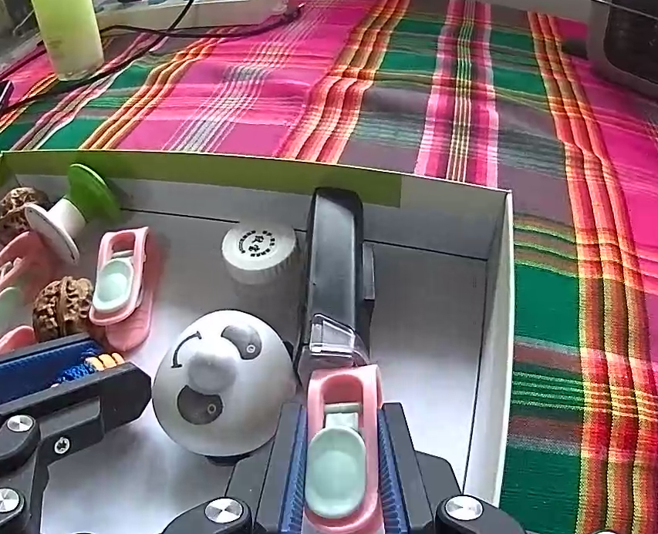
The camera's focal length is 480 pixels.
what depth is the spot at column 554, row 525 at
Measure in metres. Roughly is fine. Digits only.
0.11
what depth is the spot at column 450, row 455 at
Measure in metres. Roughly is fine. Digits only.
0.13
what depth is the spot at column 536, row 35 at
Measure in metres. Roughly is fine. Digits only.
0.35
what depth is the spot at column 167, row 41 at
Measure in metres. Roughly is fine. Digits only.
0.36
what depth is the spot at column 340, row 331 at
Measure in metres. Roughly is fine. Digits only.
0.13
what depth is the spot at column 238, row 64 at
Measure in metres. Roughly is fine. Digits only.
0.31
